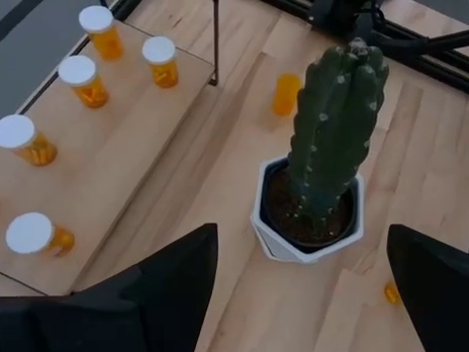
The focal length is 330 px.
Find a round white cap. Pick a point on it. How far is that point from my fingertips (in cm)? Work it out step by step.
Where the fingertips would meet: pixel (309, 242), depth ~ 11.0 cm
Round white cap: pixel (96, 15), depth ~ 45.8 cm
Ahead = object depth - fingertip depth = 45.8 - 11.0 = 34.8 cm
Right of the fingertips ~ -26.8 cm
Down from the fingertips ~ -25.9 cm
Distance = sqrt(ahead**2 + right**2 + down**2) = sqrt(34.8**2 + (-26.8)**2 + (-25.9)**2) = 51.0 cm
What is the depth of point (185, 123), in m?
0.547
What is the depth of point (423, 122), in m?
0.626
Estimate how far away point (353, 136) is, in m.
0.224
